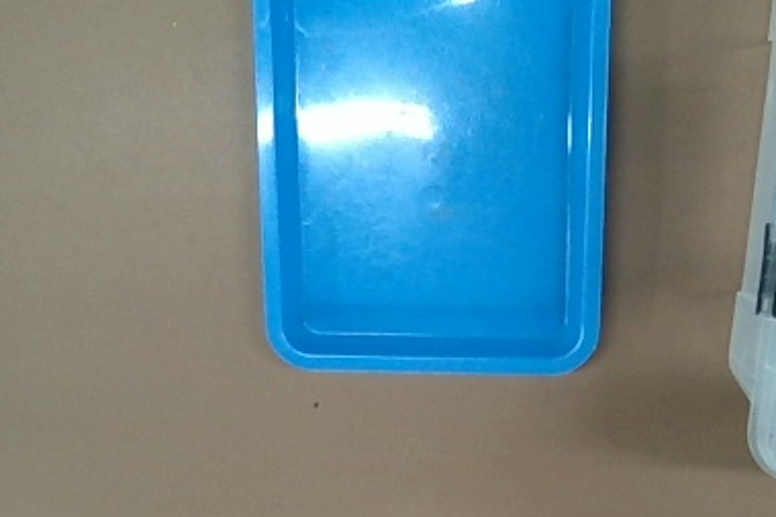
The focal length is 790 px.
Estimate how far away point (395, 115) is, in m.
0.616
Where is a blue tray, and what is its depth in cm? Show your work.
Location: (433, 58)
Opposite edges: (260, 149), (603, 149)
Size in pixels = 603 - 260 = 343 px
Physical size ≈ 25.9 cm
Depth = focal length × physical size / size in pixels = 790 × 25.9 / 343 = 59.7 cm
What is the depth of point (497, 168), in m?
0.619
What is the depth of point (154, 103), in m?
0.627
